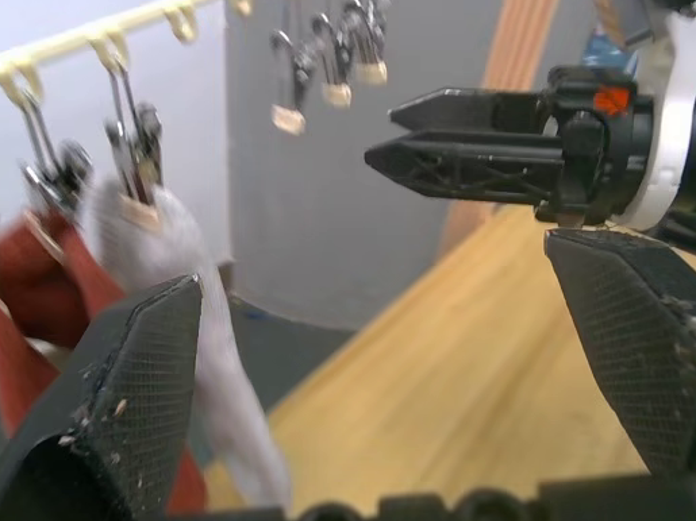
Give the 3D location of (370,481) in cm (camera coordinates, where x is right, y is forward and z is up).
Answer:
(1.4, 32.8, -13.4)

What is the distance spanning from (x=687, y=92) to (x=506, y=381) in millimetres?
263

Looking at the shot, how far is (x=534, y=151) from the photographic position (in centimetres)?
18.8

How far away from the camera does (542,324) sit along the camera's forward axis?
0.440m

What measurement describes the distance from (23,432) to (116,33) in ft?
0.475

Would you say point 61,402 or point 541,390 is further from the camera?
point 541,390

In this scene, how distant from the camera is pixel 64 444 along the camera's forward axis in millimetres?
60

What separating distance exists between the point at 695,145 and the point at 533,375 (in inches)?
10.06

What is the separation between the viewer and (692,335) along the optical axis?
0.217 ft

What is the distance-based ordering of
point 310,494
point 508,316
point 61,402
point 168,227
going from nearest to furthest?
point 61,402, point 168,227, point 310,494, point 508,316

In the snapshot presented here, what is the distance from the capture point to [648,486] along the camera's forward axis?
0.180ft

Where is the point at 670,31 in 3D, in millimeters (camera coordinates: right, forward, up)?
(105, 171, 74)

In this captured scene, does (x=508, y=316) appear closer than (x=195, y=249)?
No

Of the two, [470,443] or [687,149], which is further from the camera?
[470,443]

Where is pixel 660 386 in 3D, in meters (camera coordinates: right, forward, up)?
(0.042, 0.073, -0.017)

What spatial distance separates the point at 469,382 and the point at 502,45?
29.7 centimetres

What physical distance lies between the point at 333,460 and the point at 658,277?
28.9cm

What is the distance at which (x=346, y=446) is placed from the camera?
34.3 cm

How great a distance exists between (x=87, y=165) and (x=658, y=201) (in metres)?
0.204

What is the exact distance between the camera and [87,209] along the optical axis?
0.584ft

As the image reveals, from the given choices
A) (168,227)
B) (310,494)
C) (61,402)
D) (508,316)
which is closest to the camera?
(61,402)

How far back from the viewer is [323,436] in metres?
0.345

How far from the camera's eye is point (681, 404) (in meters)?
0.069
